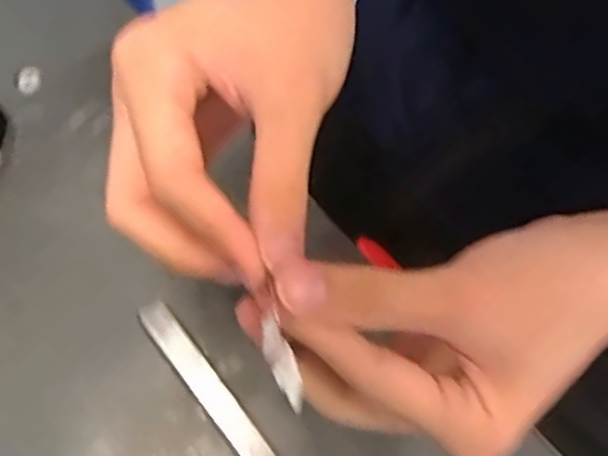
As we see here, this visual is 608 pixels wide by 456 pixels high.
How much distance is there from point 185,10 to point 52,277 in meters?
0.164

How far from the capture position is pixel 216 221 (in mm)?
213

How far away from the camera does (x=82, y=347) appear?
310 mm

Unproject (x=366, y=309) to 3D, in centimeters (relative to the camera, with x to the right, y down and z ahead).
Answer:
(2.0, 2.7, 21.1)

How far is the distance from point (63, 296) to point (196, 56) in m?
0.159

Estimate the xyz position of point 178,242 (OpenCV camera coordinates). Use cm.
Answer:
(-4.5, 0.6, 22.7)

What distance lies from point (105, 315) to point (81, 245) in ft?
0.141

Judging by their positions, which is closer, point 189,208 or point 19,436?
point 189,208

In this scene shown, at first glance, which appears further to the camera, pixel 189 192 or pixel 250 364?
pixel 250 364

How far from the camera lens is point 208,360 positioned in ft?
1.026

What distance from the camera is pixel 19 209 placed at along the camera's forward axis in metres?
0.341

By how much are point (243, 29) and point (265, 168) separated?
0.153ft

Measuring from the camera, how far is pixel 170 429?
0.302m

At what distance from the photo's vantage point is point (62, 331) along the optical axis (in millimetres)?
311

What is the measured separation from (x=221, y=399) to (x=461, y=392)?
13.4 centimetres

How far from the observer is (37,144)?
356 mm

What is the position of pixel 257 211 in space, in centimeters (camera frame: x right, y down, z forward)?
(-1.6, -0.5, 21.6)

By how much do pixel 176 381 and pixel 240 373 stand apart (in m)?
0.031

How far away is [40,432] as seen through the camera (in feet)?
0.985

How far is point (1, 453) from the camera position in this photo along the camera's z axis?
297mm
